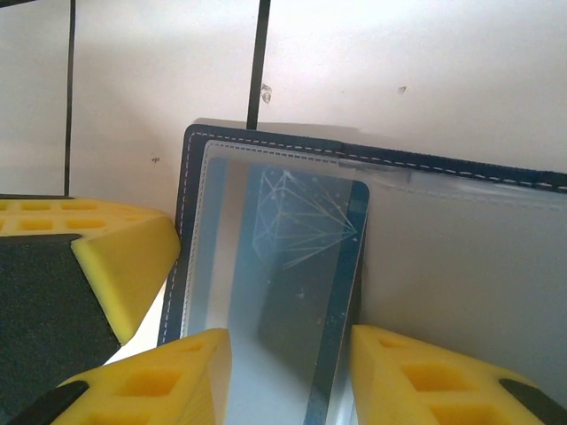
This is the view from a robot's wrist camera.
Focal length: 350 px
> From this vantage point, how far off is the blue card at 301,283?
97 mm
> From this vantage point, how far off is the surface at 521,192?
76 mm
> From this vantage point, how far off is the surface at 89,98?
149 mm
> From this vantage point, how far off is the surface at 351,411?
93 mm
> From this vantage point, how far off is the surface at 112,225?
104 mm
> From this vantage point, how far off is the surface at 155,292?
110 mm
